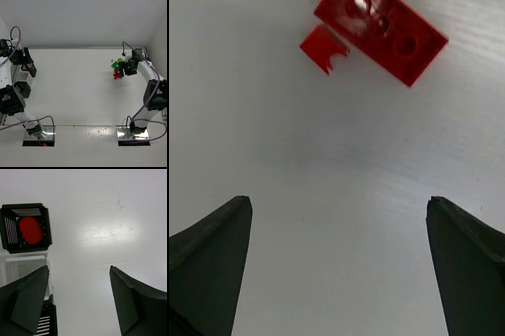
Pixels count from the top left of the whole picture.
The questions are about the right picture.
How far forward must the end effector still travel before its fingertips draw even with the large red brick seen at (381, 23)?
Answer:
~99 mm.
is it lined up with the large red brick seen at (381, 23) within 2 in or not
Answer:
Yes.
